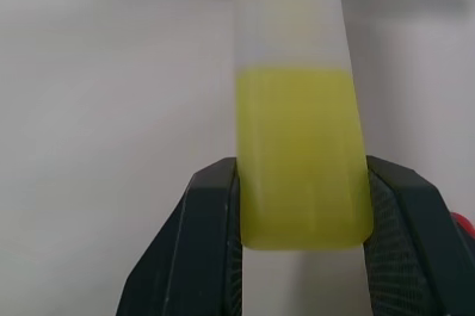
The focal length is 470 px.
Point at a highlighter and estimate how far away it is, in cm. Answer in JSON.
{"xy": [291, 90], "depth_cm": 9.2}
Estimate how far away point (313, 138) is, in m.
0.088
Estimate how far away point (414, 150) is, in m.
0.147
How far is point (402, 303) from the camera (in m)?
0.067
